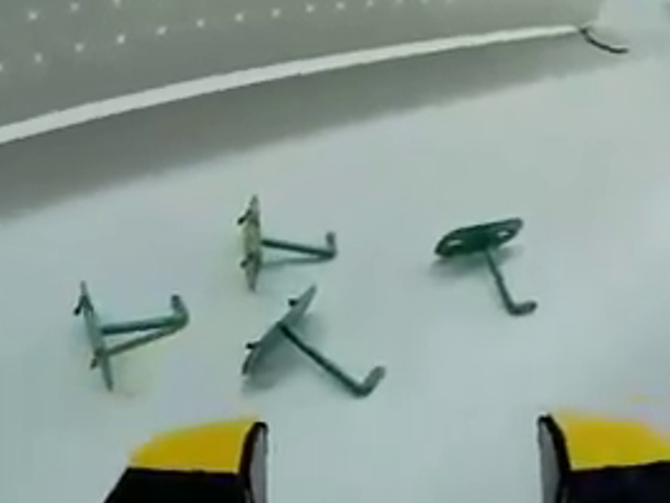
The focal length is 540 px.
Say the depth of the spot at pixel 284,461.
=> Approx. 17.5 cm
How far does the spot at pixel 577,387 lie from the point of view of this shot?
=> Approx. 20.1 cm
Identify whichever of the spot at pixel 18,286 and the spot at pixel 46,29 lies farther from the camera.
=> The spot at pixel 46,29
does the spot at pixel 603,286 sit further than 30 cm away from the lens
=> No
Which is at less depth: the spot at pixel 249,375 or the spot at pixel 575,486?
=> The spot at pixel 575,486
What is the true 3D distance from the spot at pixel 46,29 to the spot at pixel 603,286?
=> Approx. 32.9 cm
